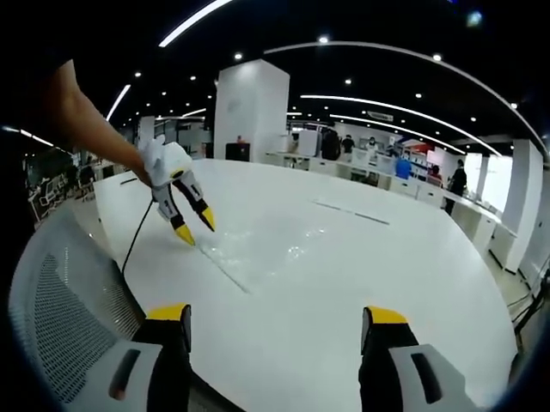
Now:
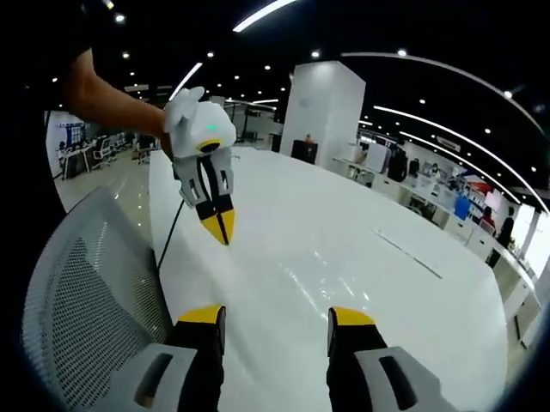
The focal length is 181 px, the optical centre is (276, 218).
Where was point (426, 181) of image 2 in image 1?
[362, 154]
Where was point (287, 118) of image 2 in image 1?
[216, 124]
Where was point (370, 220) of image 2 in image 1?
[308, 194]
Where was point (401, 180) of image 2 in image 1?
[336, 158]
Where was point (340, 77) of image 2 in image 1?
[264, 75]
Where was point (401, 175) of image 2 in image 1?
[335, 154]
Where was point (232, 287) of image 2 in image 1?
[189, 270]
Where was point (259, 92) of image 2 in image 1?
[187, 104]
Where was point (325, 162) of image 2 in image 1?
[259, 158]
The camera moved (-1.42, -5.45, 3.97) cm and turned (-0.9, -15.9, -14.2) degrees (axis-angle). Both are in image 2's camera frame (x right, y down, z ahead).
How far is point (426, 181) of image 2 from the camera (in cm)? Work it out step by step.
Same point in image 1: (362, 154)
Lens distortion: too large to triangulate
Depth ~ 158.1 cm
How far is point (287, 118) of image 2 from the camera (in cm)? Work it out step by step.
Same point in image 1: (216, 124)
Lens distortion: too large to triangulate
Depth ~ 286.9 cm
